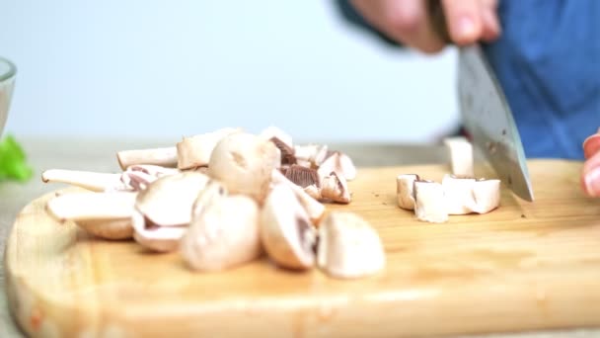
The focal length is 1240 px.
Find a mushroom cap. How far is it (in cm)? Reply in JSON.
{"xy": [287, 229], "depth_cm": 61.2}
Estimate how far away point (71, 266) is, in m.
0.64
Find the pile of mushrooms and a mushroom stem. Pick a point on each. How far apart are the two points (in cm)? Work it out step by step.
Pile of mushrooms: pixel (229, 204), depth ≈ 62.0 cm
Mushroom stem: pixel (85, 179), depth ≈ 72.3 cm
Difference in the image plane ≈ 9.0 cm
Depth difference = 72.3 - 62.0 = 10.3 cm
Straight-line distance = sqrt(difference in the image plane^2 + depth difference^2) = sqrt(9.0^2 + 10.3^2) = 13.7 cm
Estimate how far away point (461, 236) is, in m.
0.69
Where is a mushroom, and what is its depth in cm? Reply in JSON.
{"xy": [96, 211], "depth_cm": 65.7}
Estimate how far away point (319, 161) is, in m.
0.80
